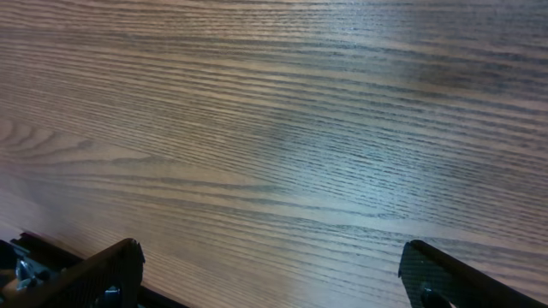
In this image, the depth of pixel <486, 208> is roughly 13.9 cm.
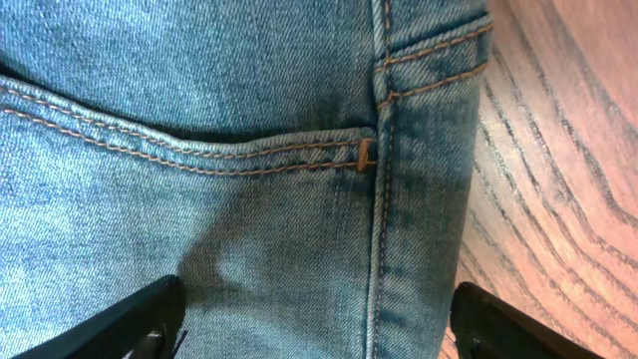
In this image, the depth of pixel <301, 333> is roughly 10.0 cm.
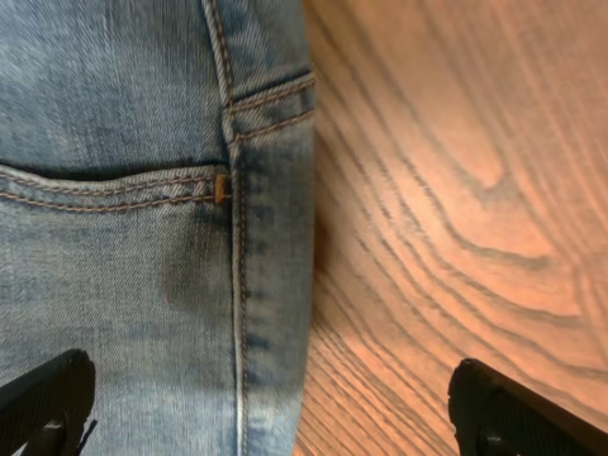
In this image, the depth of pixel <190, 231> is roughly 11.4 cm.
